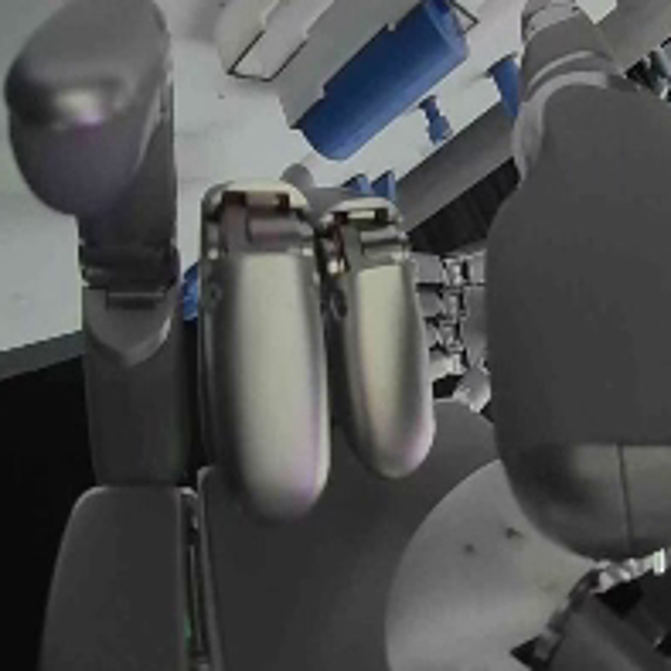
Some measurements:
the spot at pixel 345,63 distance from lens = 0.13 meters.
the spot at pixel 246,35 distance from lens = 0.11 meters.
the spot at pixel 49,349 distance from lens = 0.35 meters.
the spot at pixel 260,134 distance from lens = 0.19 meters.
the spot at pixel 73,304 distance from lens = 0.27 meters.
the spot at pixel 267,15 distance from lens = 0.11 meters.
